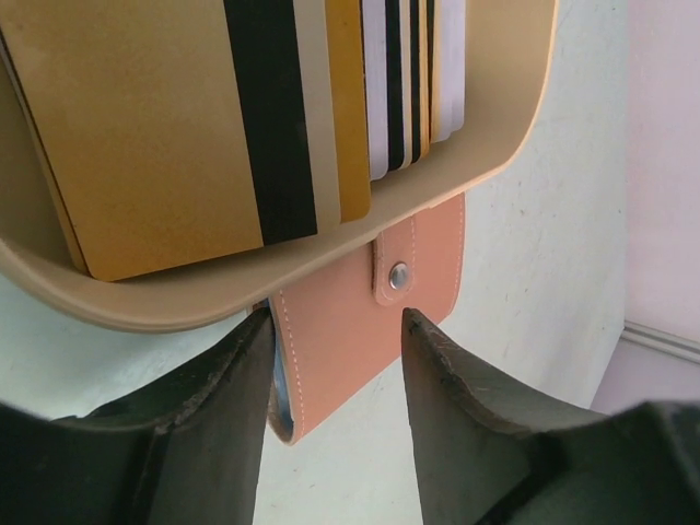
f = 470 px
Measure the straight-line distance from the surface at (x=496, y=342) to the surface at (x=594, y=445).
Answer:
Somewhere around 31.7 centimeters.
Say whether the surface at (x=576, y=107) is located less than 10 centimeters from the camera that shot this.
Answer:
No
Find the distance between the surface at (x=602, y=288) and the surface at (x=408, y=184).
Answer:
Straight line: 52.0 centimeters.
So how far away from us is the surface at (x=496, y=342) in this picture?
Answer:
Around 34.5 centimeters.
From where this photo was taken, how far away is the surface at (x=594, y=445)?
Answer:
Somewhere near 4.2 centimeters.
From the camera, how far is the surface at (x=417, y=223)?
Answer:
That's 17.4 centimeters.
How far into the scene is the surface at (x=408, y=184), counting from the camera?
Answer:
Depth: 14.7 centimeters.
